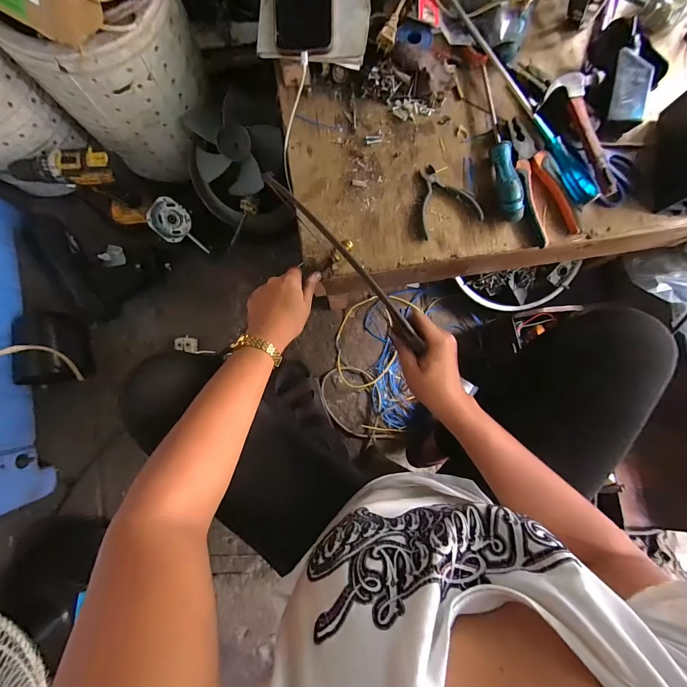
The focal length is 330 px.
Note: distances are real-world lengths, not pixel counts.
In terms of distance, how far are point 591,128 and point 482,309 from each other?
15.40 inches

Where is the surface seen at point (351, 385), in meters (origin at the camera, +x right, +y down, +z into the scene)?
(0.020, 0.100, 0.786)

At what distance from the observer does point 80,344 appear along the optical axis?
0.762 metres

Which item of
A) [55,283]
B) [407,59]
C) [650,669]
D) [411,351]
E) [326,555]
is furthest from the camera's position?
[55,283]

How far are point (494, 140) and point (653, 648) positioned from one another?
557 millimetres

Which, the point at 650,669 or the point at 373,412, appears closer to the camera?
the point at 650,669

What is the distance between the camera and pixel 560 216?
482 millimetres

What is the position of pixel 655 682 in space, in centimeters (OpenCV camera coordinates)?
(15.0, 16.3, 16.0)

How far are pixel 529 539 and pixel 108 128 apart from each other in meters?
0.874

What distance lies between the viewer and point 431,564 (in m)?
0.220

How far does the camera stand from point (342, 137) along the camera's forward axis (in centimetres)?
49.2

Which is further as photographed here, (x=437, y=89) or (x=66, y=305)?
(x=66, y=305)

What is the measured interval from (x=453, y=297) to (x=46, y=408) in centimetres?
98.6

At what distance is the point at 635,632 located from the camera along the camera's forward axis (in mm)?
191

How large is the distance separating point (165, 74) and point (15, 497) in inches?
33.33

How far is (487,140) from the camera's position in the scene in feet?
1.608

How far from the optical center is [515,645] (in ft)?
0.628

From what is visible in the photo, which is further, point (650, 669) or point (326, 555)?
point (326, 555)

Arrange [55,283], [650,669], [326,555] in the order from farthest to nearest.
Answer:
[55,283] > [326,555] > [650,669]

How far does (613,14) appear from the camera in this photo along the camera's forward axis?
0.496m

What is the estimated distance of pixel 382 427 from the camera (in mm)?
766

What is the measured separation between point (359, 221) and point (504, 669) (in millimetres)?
473

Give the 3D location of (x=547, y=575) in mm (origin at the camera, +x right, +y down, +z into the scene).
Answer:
(132, 150, 215)
